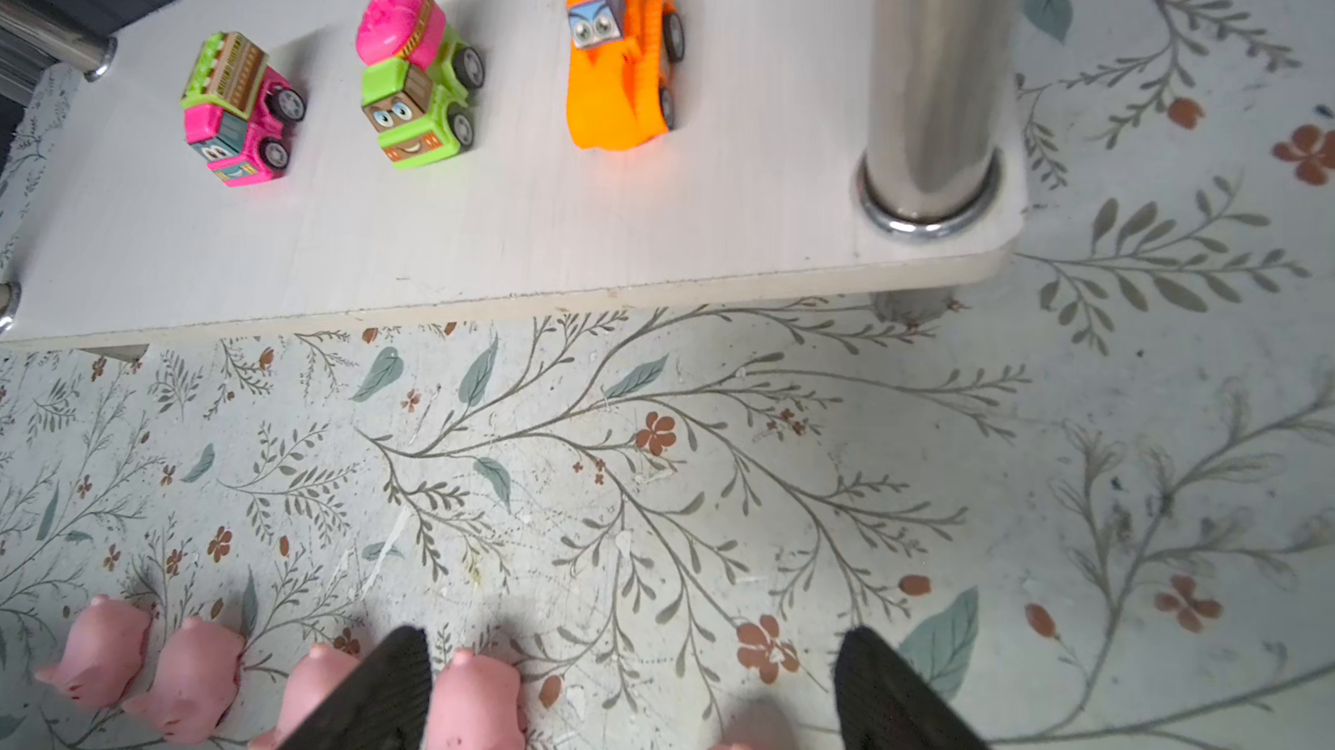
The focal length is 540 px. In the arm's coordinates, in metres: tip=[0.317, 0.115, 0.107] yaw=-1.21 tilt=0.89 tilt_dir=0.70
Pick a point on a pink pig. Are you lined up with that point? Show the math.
Pink pig: pixel (103, 655)
Spot straight below the gripper: (741, 611)
Error right in the picture ≈ -0.310 m
Error up in the picture ≈ -0.024 m
Picture right, in the arm's axes = (cos(yaw), sin(yaw)) = (cos(-1.21), sin(-1.21)) = (0.353, -0.936)
Picture up, in the arm's axes = (-sin(yaw), cos(yaw)) = (0.936, 0.353)
Move = error right · picture right + error up · picture up = -0.310 · (0.353, -0.936) + (-0.024) · (0.936, 0.353) = (-0.132, 0.282) m
Target = tip + move = (0.317, 0.115) + (-0.132, 0.282) = (0.185, 0.397) m
Length of the move = √((-0.132)² + 0.282²) = 0.311 m
Lined up (within 0.02 m)? 0.311 ≥ 0.02, so no
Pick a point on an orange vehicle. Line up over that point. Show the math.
Orange vehicle: pixel (626, 25)
Spot straight below the gripper: (741, 611)
Error right in the picture ≈ -0.001 m
Error up in the picture ≈ 0.141 m
Picture right, in the arm's axes = (cos(yaw), sin(yaw)) = (cos(-1.21), sin(-1.21)) = (0.353, -0.936)
Picture up, in the arm's axes = (-sin(yaw), cos(yaw)) = (0.936, 0.353)
Move = error right · picture right + error up · picture up = -0.001 · (0.353, -0.936) + 0.141 · (0.936, 0.353) = (0.132, 0.051) m
Target = tip + move = (0.317, 0.115) + (0.132, 0.051) = (0.449, 0.166) m
Length of the move = √(0.132² + 0.051²) = 0.142 m
Lined up to begin with (within 0.02 m)? 0.142 ≥ 0.02, so no
